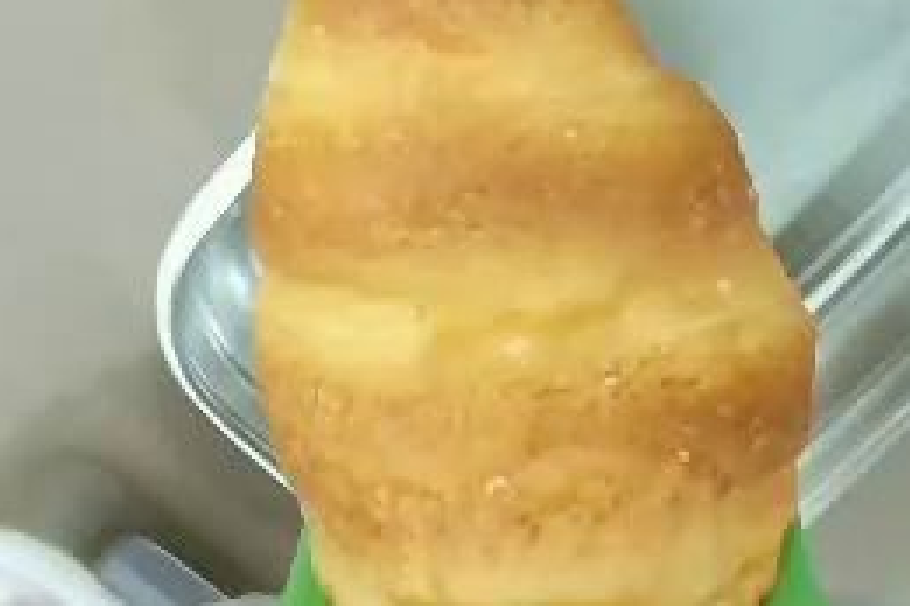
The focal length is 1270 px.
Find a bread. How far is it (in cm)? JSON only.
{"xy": [537, 331], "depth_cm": 10.3}
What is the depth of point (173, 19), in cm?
27.1
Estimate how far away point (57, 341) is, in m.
0.290
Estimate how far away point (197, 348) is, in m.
0.241
